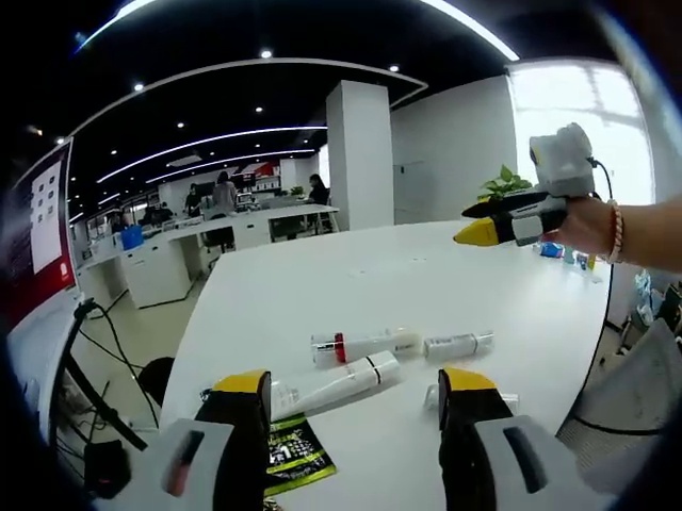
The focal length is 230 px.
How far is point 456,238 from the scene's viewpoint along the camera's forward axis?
0.218 metres

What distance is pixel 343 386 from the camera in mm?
259

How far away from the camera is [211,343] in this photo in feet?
1.194

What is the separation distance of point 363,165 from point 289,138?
3.565 m

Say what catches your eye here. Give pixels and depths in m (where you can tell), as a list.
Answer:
- long white tube (339,386): 0.258 m
- red band (340,347)
- white square pillar (359,154): 2.586 m
- white counter (352,277): 0.630 m
- smaller white bottle (457,344): 0.301 m
- green-and-black sachet (293,454): 0.178 m

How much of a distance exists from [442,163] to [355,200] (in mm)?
1353

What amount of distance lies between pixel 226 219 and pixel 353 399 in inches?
117.07

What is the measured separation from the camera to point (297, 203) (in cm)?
352.5

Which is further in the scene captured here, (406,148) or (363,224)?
(406,148)

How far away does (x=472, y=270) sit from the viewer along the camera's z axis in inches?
24.56

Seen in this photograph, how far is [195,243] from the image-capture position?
2694mm

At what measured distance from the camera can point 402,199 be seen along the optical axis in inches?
143.44

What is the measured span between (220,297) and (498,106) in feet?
9.735

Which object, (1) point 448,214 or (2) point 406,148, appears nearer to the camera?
(1) point 448,214

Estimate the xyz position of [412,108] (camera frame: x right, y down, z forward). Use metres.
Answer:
(0.995, -2.612, 2.851)

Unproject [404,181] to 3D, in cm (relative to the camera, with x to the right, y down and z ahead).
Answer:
(89.0, -147.7, 350.1)

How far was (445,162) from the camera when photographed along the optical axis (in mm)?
2621

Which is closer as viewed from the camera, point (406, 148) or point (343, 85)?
point (343, 85)
